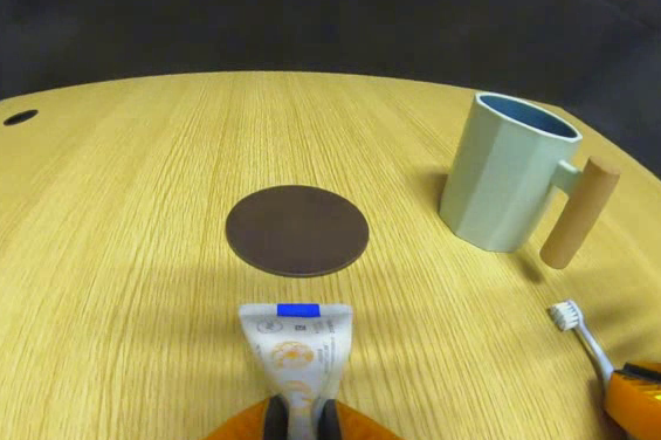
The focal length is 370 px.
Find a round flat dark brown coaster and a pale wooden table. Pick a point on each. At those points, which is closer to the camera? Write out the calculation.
Round flat dark brown coaster: at (296, 229), depth: about 23.9 cm
Pale wooden table: at (21, 287), depth: about 18.4 cm
Comparison: 18.4 < 23.9
Answer: pale wooden table
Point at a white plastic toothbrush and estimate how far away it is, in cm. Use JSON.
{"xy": [583, 339], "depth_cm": 17.8}
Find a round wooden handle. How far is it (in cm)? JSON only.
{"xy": [580, 215], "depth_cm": 16.9}
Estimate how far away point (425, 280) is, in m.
0.214
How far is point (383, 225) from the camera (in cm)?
25.1
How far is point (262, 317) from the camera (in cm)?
13.9
